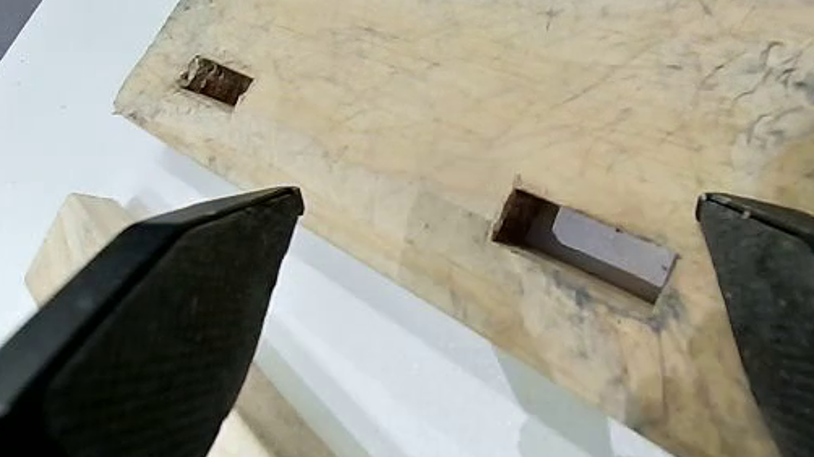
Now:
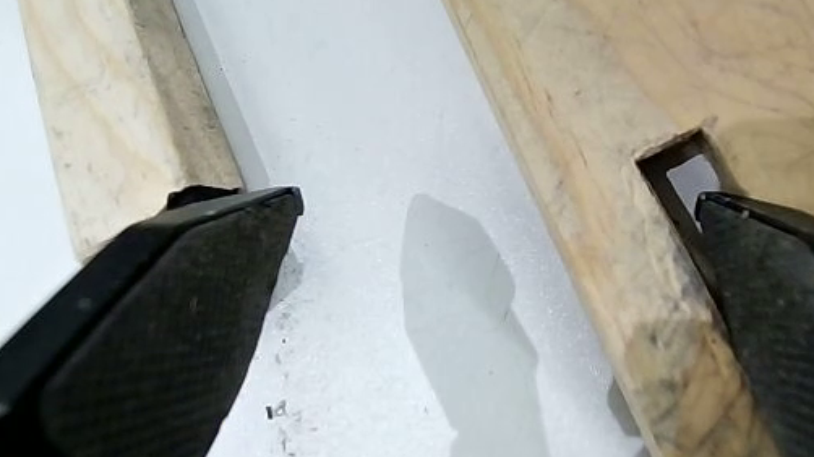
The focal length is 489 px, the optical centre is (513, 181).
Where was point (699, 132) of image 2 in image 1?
moved
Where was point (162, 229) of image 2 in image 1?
on the gripper
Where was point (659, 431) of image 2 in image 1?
moved
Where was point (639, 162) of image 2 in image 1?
moved
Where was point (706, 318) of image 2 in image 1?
moved
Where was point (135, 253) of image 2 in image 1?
on the gripper
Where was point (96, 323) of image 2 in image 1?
on the gripper
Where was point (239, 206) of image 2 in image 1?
on the gripper
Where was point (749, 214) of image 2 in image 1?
on the gripper
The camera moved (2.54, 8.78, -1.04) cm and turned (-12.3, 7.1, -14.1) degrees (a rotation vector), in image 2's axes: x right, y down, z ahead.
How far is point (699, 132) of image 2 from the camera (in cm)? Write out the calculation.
Match in image 1: it moved, so can't triangulate
Estimated depth ≈ 10.0 cm
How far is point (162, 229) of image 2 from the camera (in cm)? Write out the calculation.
Match in image 1: it moves with the camera, so can't triangulate
Estimated depth ≈ 6.7 cm
